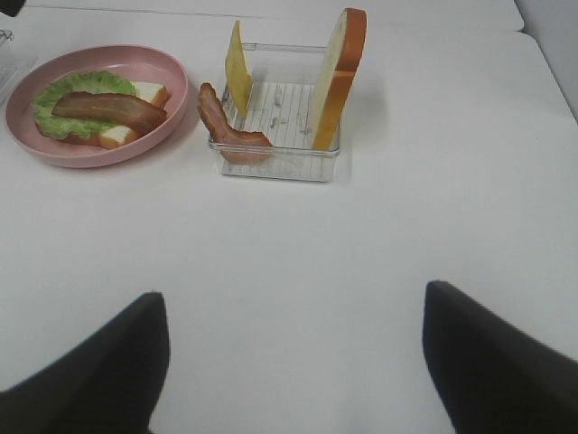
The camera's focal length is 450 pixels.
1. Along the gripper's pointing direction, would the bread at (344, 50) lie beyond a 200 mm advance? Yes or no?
yes
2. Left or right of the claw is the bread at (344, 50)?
right
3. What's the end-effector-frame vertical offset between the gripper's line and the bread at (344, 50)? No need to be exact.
53 mm up
